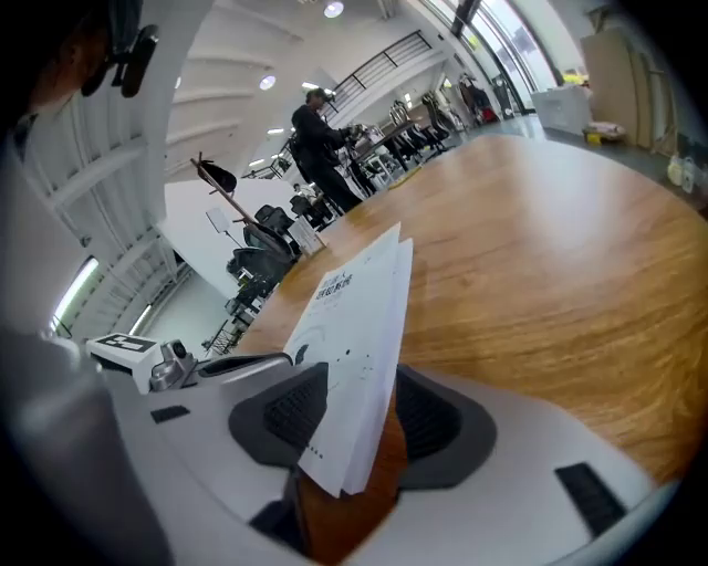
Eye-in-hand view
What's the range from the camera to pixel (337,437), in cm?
roughly 9.7 cm
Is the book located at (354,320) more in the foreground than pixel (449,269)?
no
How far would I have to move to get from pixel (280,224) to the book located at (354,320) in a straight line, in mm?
roughly 2688 mm
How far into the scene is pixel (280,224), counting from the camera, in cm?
roughly 238.5 cm
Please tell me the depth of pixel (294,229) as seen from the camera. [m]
roughly 0.601 m
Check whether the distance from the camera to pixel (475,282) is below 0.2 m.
yes
